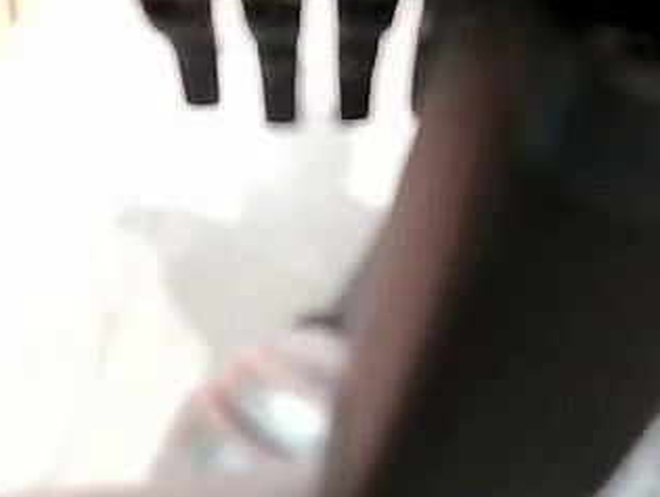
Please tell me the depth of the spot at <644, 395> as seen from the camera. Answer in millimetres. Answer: 73 millimetres
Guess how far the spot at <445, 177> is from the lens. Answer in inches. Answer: 3 inches
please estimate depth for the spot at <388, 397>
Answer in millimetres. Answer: 88 millimetres
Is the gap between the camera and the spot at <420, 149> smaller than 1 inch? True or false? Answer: false
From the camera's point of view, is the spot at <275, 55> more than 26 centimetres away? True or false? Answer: false
